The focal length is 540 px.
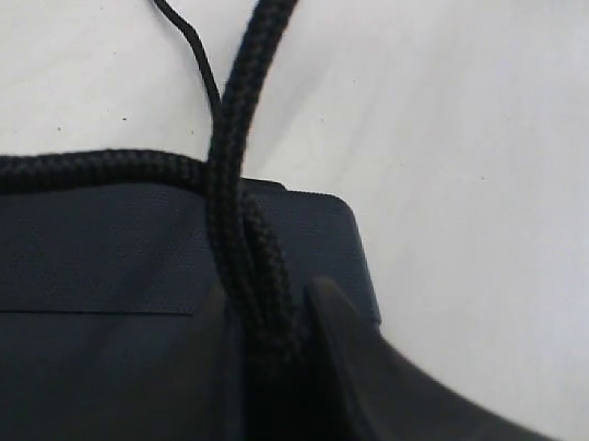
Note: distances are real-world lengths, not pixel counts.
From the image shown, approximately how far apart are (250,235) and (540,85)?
502mm

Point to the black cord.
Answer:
(237,139)

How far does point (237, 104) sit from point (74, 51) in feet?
0.812

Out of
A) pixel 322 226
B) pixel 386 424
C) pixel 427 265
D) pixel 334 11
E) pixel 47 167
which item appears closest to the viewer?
pixel 386 424

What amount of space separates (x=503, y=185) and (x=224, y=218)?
351 mm

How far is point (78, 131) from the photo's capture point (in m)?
0.275

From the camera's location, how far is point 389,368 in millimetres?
82

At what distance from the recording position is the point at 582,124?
51.9cm

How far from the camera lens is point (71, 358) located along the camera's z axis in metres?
0.144

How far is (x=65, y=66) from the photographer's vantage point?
0.968 ft

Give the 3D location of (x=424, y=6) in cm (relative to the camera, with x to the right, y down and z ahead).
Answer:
(12.5, -20.7, 52.0)

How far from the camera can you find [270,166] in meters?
0.320

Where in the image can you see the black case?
[66,260]

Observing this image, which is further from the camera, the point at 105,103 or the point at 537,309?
the point at 537,309

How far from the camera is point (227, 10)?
0.387 meters

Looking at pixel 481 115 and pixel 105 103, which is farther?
pixel 481 115

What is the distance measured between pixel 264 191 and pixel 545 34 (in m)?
0.520

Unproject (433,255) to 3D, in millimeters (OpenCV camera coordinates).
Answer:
(85, 22, 337)

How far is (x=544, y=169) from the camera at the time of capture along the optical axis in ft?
1.464
